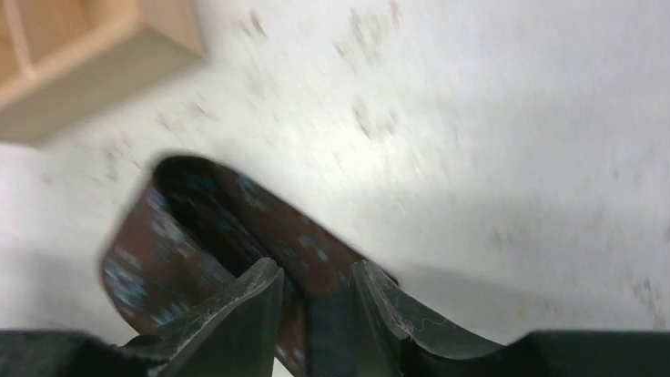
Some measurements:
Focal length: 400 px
Question: Along the viewing direction, how far away is the wooden tray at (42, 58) (cm)? Reply in plain English.
Answer: The wooden tray has a depth from the camera of 21.9 centimetres.

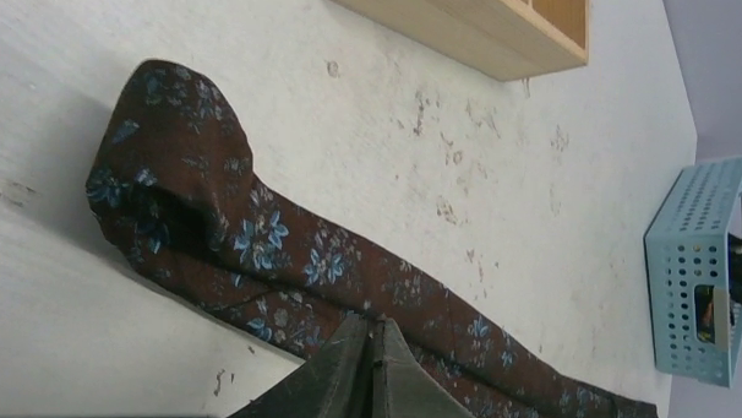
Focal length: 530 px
Question: Along the viewing direction, how far away is the wooden tray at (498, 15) (cm)? Reply in plain English.
Answer: The wooden tray has a depth from the camera of 23.0 centimetres.

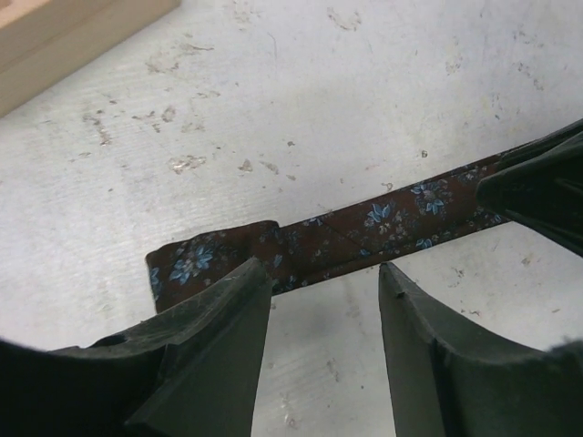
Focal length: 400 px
Question: Along the viewing direction, how far away is the wooden tray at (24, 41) (cm)? Reply in plain English.
Answer: The wooden tray has a depth from the camera of 18.9 centimetres.

